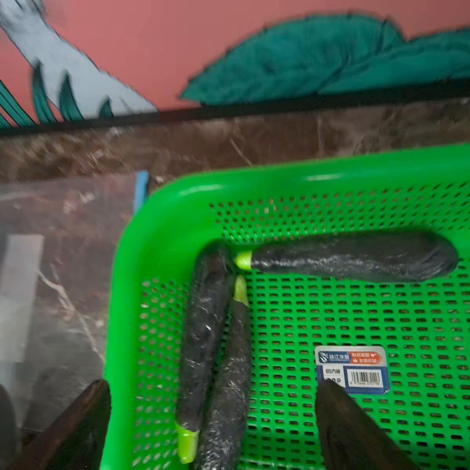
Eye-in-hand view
Operator: Forward gap along the gripper's pointing direction between gripper tips and the eggplant at x=374, y=257 in inches?
Robot: roughly 4.6 inches
Operator: Relative to the TCP, is the eggplant at x=374, y=257 off to the right? True or false?
Robot: true
Operator: Relative to my fingertips, how far to the side is the barcode sticker at x=355, y=366 in inches?
Robot: right: 4.8 inches
